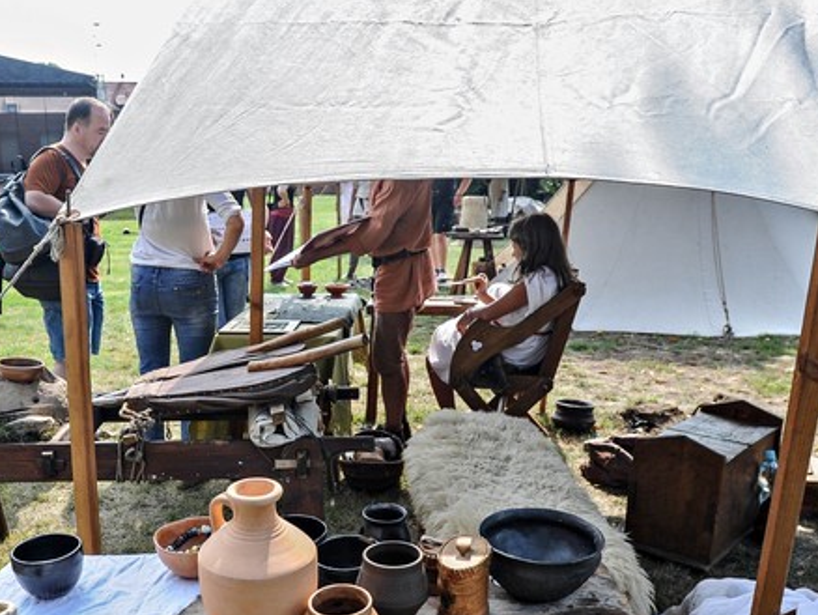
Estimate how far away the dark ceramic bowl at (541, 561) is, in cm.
192.3
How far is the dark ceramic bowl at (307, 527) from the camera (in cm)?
196.4
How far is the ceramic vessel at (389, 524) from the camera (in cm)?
189.4
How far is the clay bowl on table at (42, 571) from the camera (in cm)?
189.1
